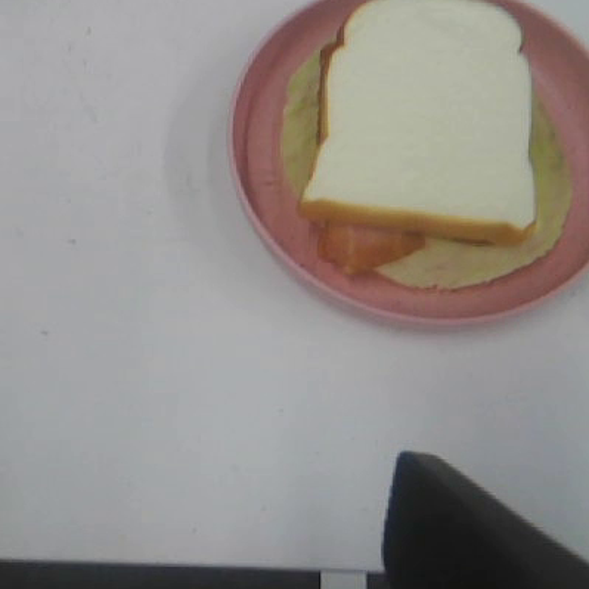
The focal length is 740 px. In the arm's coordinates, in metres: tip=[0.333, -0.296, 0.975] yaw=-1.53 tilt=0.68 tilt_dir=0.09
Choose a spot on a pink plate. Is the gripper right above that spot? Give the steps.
Pink plate: pixel (574, 87)
Spot straight below the gripper: (198, 541)
Offset right in the image ≈ 0.207 m
Offset up in the image ≈ 0.235 m
Image right, in the arm's axes = (cos(yaw), sin(yaw)) = (cos(-1.53), sin(-1.53)) = (0.041, -0.999)
Image up, in the arm's axes = (-sin(yaw), cos(yaw)) = (0.999, 0.041)
Move = offset right · image right + offset up · image up = 0.207 · (0.041, -0.999) + 0.235 · (0.999, 0.041) = (0.243, -0.197) m
Target = tip + move = (0.333, -0.296) + (0.243, -0.197) = (0.576, -0.493) m
Length of the move = √(0.243² + (-0.197)²) = 0.313 m
Lined up (within 0.02 m)? 0.313 ≥ 0.02, so no
